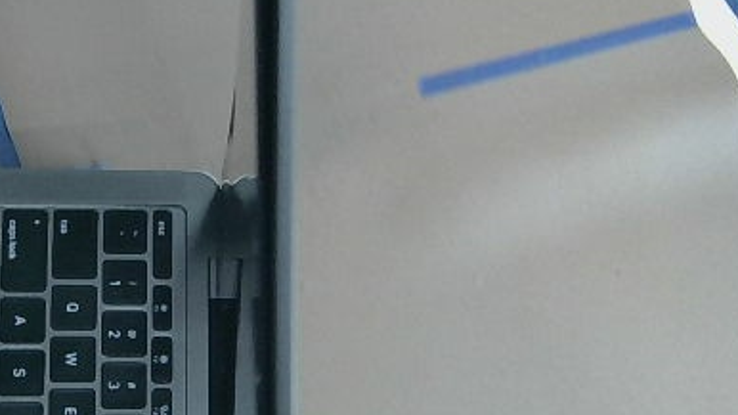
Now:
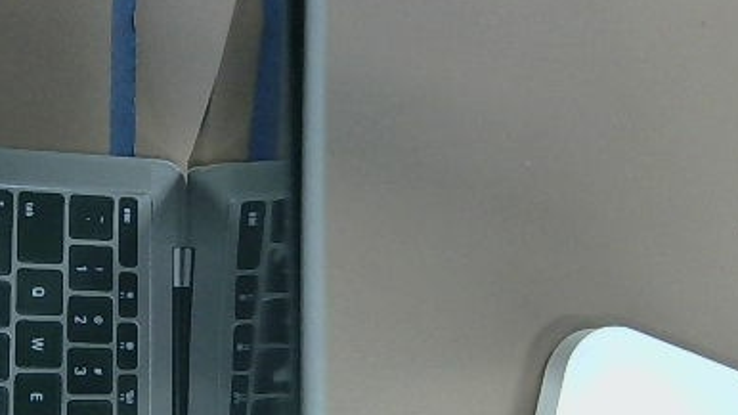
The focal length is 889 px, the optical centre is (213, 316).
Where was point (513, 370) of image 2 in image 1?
out of view
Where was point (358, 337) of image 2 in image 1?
out of view
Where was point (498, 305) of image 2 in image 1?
out of view
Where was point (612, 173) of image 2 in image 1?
out of view
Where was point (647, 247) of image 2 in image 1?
out of view
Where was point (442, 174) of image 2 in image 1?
out of view
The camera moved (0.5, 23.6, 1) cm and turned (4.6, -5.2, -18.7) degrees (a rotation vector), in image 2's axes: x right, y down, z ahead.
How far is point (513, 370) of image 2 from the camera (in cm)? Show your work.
Same point in image 1: out of view, so can't triangulate
Estimated depth ≈ 38.1 cm
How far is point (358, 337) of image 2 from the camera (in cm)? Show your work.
Same point in image 1: out of view, so can't triangulate
Estimated depth ≈ 36.3 cm
